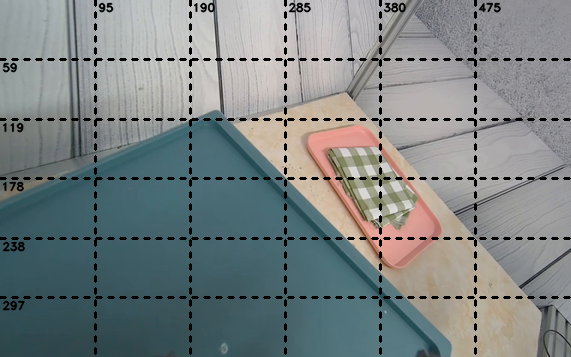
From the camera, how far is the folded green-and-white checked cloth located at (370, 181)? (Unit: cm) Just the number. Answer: 55.9
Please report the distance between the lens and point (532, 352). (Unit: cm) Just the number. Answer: 50.6
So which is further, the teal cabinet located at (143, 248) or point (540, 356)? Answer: point (540, 356)
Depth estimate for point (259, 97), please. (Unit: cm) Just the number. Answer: 55.7
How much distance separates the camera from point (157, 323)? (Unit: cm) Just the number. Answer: 10.4
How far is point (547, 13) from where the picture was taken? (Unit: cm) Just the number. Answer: 52.8
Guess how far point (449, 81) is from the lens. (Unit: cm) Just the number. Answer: 65.3
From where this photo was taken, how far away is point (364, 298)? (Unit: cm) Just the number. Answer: 15.0
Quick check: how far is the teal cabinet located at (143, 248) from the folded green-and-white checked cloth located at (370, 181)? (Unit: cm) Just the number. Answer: 50.1
